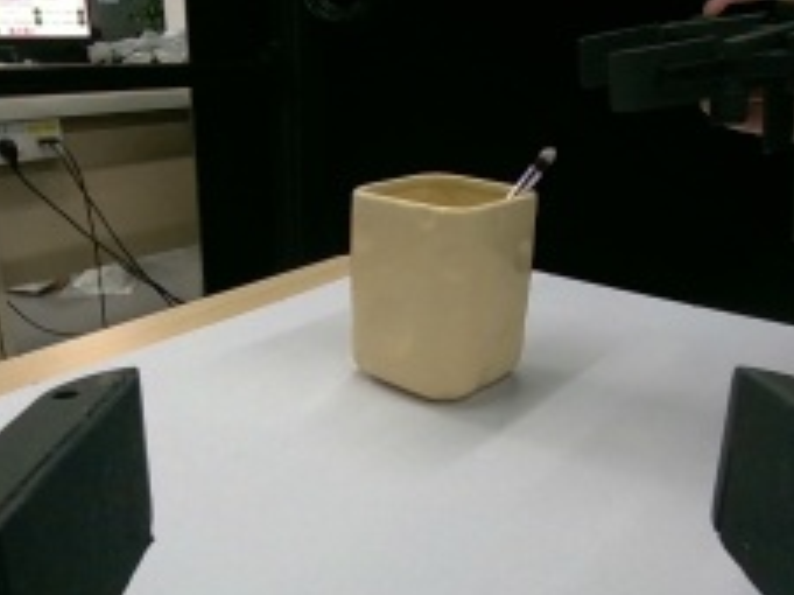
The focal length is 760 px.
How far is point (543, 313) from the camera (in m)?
0.56
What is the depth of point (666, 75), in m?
0.30
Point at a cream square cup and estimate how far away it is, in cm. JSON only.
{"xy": [438, 229], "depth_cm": 37.9}
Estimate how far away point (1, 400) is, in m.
0.41
